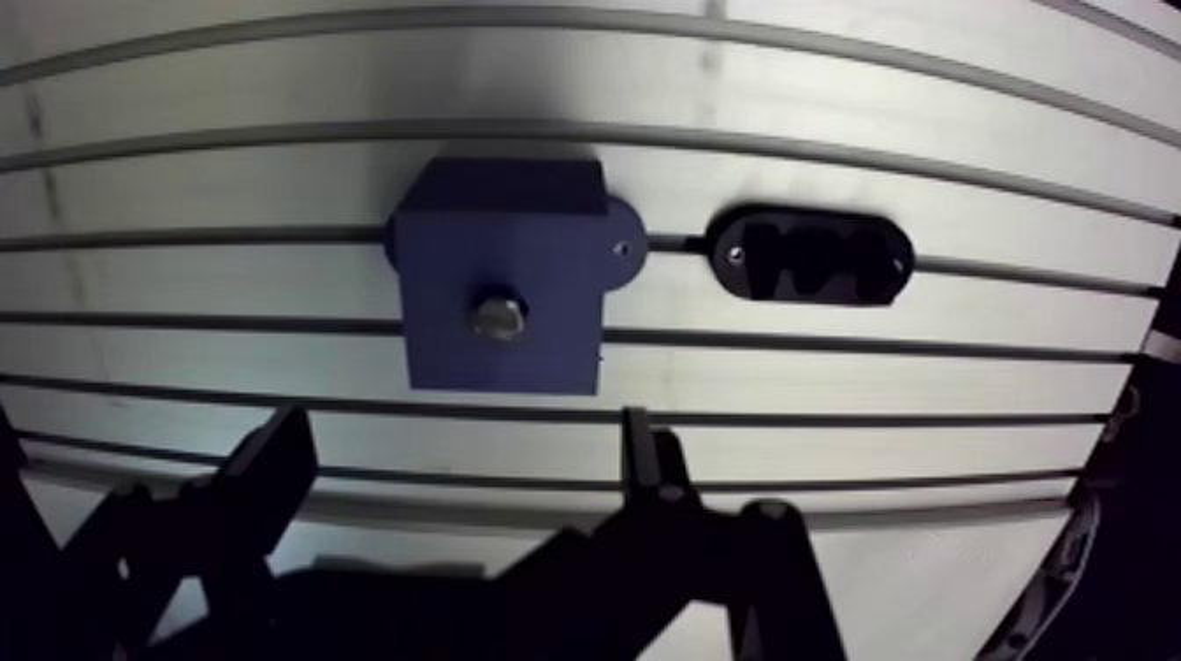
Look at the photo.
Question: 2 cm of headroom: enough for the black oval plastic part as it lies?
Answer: no

